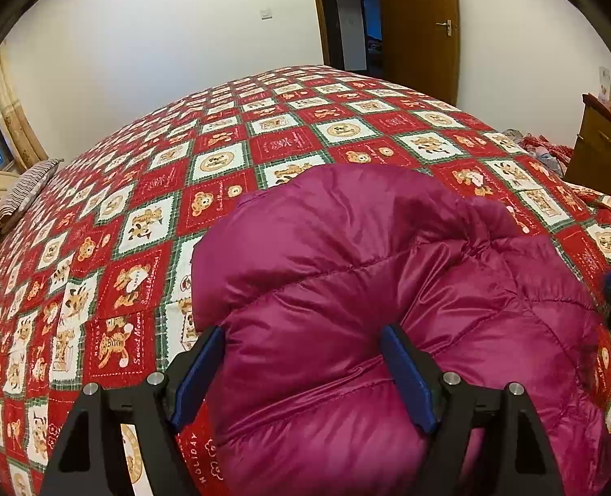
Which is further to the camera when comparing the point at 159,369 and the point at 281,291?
the point at 159,369

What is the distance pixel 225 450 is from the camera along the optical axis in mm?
77

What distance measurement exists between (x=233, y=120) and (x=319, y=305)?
0.480m

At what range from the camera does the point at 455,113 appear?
1.300ft

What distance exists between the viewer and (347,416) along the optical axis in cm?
7.7

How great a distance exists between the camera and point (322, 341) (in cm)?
9.8

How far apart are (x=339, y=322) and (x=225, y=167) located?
27.8 cm

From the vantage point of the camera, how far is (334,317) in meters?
0.103

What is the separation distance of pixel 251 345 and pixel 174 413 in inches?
1.80

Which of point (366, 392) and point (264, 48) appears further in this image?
point (264, 48)

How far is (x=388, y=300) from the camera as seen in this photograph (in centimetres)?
10.8

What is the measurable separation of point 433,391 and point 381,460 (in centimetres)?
3.1

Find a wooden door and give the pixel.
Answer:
(419,35)

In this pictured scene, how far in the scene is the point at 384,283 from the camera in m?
0.109

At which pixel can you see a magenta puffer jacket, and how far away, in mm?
[372, 290], 108 mm

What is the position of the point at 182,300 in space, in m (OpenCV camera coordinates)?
(-0.096, 0.040, 0.176)

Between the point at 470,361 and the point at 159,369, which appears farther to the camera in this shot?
the point at 159,369

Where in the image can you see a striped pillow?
[20, 192]

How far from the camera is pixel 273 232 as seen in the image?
0.115 metres

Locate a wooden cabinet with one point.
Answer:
(601,144)

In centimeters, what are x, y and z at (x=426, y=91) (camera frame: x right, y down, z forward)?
(112.8, -147.2, 178.6)
